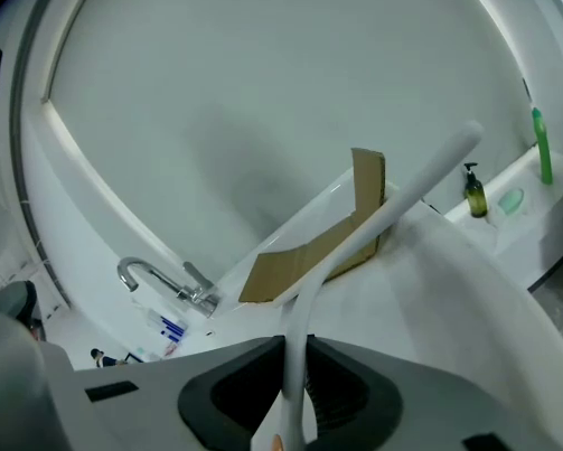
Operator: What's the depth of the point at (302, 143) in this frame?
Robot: 17.6in
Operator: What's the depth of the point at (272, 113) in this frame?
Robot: 16.7in
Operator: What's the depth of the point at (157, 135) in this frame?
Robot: 19.2in
